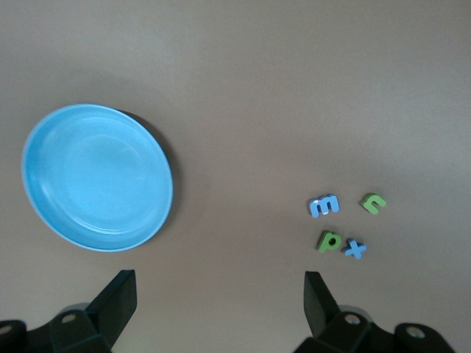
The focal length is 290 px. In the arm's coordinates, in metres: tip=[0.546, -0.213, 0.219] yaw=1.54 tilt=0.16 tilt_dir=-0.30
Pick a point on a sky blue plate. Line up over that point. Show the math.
Sky blue plate: pixel (97, 176)
Going straight down, the gripper lands at: (237, 185)
Error right in the picture ≈ -0.191 m
Error up in the picture ≈ 0.016 m
Picture right, in the arm's axes = (cos(yaw), sin(yaw)) = (cos(1.54), sin(1.54)) = (0.031, 1.000)
Picture up, in the arm's axes = (-sin(yaw), cos(yaw)) = (-1.000, 0.031)
Move = error right × picture right + error up × picture up = -0.191 × (0.031, 1.000) + 0.016 × (-1.000, 0.031) = (-0.022, -0.191) m
New position = tip + move = (0.546, -0.213) + (-0.022, -0.191) = (0.524, -0.404) m
Length of the move = √((-0.022)² + (-0.191)²) = 0.192 m
Lined up already (within 0.02 m)? 0.192 ≥ 0.02, so no
